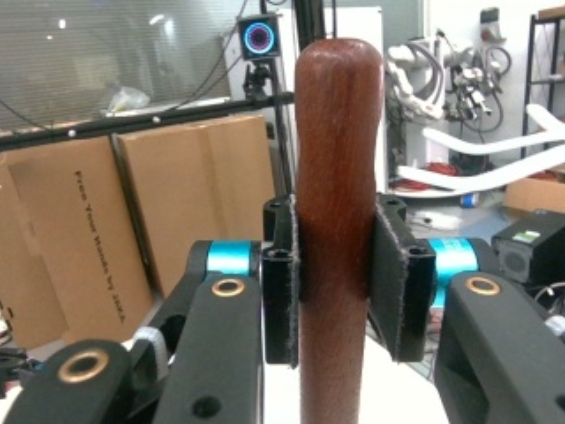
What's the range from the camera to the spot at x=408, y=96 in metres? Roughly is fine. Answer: 2.7
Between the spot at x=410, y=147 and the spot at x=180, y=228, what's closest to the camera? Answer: spot at x=180, y=228
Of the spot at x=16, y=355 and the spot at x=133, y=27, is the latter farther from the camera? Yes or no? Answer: Yes
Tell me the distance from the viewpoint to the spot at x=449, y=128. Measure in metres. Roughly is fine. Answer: 3.2
